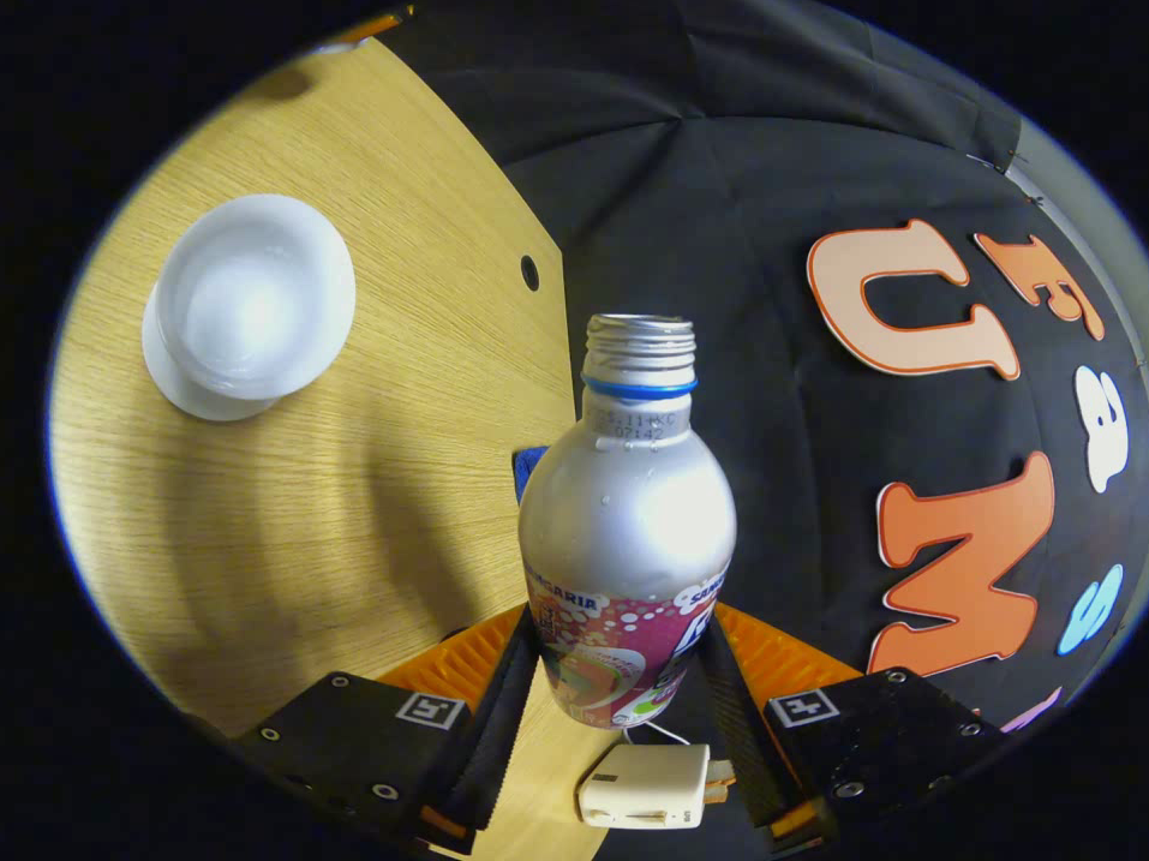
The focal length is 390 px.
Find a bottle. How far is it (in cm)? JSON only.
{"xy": [628, 501], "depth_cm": 8.7}
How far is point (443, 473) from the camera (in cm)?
24.4
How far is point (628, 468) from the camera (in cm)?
8.9
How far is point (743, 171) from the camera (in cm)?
48.7
